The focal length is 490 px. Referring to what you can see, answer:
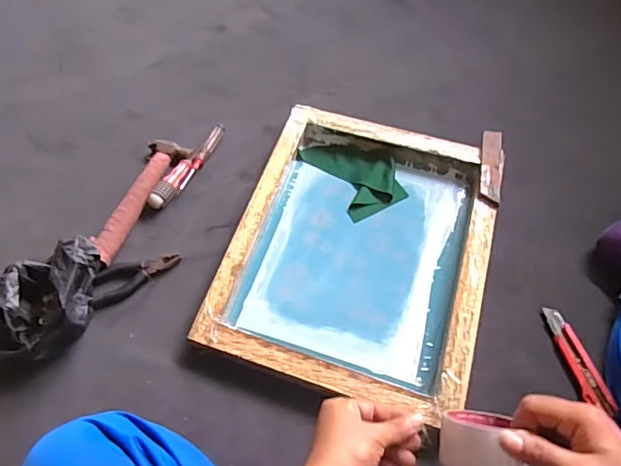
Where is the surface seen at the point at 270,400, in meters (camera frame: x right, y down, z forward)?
(-0.055, 0.229, 0.669)

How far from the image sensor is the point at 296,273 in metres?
0.768

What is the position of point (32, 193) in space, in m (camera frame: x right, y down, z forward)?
(-0.480, -0.068, 0.817)

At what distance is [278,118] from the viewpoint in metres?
0.934

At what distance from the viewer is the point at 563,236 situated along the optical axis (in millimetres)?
809

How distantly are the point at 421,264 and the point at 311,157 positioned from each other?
269 millimetres

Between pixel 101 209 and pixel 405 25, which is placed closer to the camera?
pixel 101 209

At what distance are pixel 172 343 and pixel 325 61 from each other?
632 mm

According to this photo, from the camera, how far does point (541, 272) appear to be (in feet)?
2.514

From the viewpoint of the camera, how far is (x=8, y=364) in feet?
2.149

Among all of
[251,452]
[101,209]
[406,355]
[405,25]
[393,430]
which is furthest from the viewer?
[405,25]

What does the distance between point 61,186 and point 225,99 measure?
13.74 inches

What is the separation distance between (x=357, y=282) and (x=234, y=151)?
33.2cm

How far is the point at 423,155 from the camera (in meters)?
0.873

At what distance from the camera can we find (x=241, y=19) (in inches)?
41.71

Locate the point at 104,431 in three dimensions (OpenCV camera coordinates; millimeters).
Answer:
(-219, 212, 510)

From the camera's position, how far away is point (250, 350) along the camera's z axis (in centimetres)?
67.3

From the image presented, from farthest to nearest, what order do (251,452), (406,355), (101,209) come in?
(101,209), (406,355), (251,452)

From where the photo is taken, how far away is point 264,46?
1.019 metres

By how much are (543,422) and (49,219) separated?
2.503 feet

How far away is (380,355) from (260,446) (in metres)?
0.205

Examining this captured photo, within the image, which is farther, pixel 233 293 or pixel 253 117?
pixel 253 117

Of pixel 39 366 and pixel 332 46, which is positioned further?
pixel 332 46
